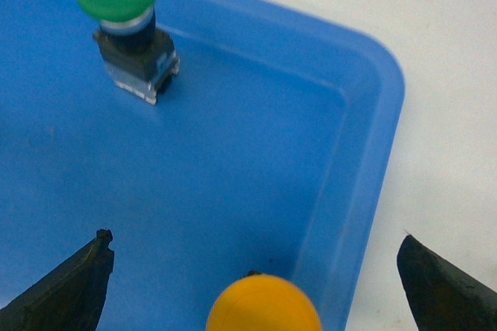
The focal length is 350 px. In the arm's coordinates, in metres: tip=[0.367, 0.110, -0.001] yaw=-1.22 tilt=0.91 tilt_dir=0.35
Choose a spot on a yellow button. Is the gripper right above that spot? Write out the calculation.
Yellow button: pixel (262, 325)
Going straight down, the gripper lands at: (250, 263)
Error right in the image ~ 0.003 m
Error up in the image ~ -0.020 m
Image right, in the arm's axes = (cos(yaw), sin(yaw)) = (cos(-1.22), sin(-1.22)) = (0.344, -0.939)
Image up, in the arm's axes = (-sin(yaw), cos(yaw)) = (0.939, 0.344)
Move = error right * image right + error up * image up = 0.003 * (0.344, -0.939) + (-0.020) * (0.939, 0.344) = (-0.018, -0.010) m
Goal = tip + move = (0.367, 0.110) + (-0.018, -0.010) = (0.349, 0.100) m
Length of the move = sqrt((-0.018)**2 + (-0.010)**2) = 0.021 m
Lined up (within 0.02 m)? 0.021 >= 0.02, so no
